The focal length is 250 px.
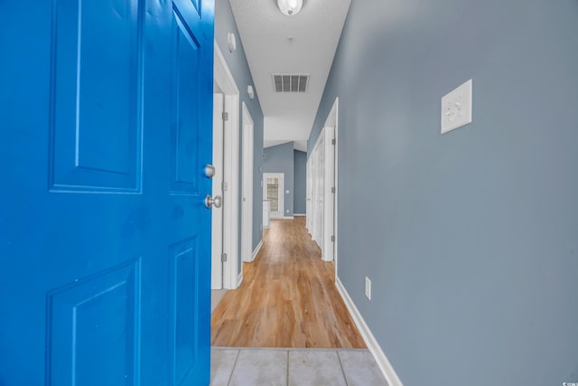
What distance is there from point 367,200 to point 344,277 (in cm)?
95

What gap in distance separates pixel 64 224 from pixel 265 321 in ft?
5.53

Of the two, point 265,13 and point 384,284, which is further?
point 265,13

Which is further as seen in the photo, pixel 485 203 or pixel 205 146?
pixel 205 146

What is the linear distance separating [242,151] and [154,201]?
7.12 feet

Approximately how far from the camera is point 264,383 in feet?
4.09

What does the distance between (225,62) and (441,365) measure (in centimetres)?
224

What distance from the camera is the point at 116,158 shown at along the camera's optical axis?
1.95ft

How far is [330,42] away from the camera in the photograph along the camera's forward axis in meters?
2.76

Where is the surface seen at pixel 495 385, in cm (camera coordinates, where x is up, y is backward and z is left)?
(-49, -65, -53)

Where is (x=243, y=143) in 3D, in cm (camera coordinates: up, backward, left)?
(60, -304, 55)

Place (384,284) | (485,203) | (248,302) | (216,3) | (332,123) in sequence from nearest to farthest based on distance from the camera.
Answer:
1. (485,203)
2. (384,284)
3. (216,3)
4. (248,302)
5. (332,123)

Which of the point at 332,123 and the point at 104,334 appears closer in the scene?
the point at 104,334

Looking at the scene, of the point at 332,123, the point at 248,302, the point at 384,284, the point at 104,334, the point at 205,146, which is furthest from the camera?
the point at 332,123

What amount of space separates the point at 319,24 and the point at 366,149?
157 centimetres

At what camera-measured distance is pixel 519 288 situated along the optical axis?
1.92 ft

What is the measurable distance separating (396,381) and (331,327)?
25.4 inches

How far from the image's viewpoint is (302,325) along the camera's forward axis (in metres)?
1.79

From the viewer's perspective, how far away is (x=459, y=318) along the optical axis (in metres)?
0.78

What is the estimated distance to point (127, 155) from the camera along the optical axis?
2.07 ft

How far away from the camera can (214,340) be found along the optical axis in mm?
1622

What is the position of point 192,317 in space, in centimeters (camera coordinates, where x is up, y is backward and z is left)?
(-50, -101, 39)

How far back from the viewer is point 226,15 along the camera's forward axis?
2041mm
